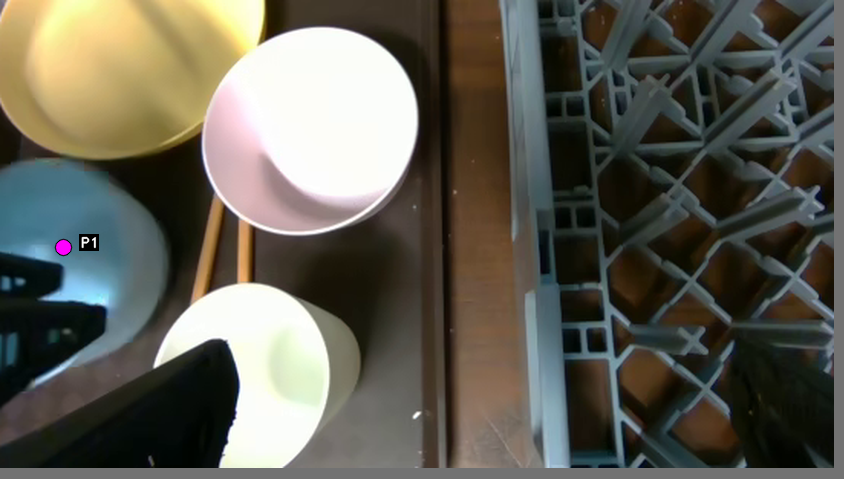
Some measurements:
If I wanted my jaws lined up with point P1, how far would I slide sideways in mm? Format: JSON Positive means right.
{"right_mm": -218}

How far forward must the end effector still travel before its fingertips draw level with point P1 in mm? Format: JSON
{"result_mm": 154}

